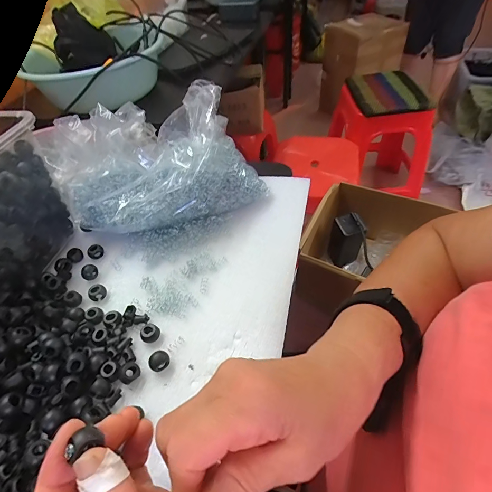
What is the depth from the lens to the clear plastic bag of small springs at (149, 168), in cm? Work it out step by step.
Edge pixels: (57, 186), (233, 141)
Real span parallel to the image plane ≈ 22.1 cm
Apparent span = √((233 − 57)² + (186 − 141)²) = 182 px
Focal length ≈ 320 px
Distance from the camera = focal length × real span / apparent span = 320 × 22.1 / 182 = 38.9 cm
